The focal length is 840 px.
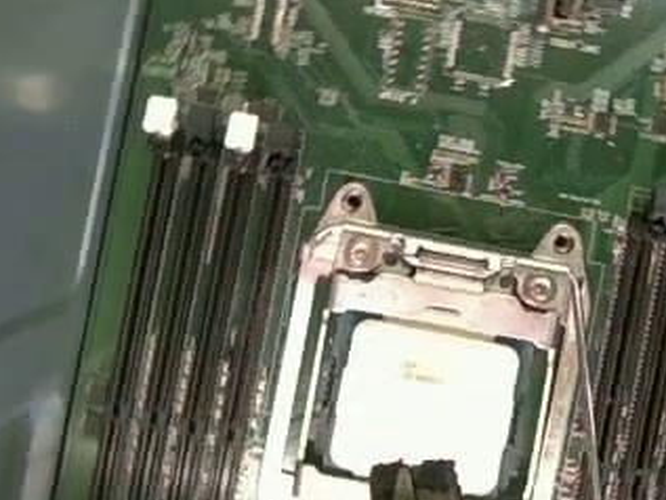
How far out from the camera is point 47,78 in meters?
0.172

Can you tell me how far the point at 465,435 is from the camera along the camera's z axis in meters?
0.213

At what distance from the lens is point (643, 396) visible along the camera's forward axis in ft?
0.701

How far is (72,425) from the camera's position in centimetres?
22.7

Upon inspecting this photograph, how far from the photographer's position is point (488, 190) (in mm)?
216

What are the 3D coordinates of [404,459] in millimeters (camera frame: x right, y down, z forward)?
(18, 51, 210)

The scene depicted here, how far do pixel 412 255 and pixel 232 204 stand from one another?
0.157ft

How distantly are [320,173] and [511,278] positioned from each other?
5.6 cm

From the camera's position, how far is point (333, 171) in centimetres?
21.8

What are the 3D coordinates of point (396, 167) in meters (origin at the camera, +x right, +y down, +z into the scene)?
(0.017, -0.022, 0.217)

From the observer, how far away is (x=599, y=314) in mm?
216

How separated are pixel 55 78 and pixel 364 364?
100 millimetres

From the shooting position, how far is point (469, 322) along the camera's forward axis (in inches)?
8.33

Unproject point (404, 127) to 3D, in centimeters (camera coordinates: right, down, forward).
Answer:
(1.9, -3.2, 21.6)

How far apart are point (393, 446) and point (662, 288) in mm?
79

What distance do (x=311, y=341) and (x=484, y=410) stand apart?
4.7 centimetres

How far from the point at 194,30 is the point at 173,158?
0.035 m

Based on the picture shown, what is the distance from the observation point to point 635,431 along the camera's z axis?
21.6cm
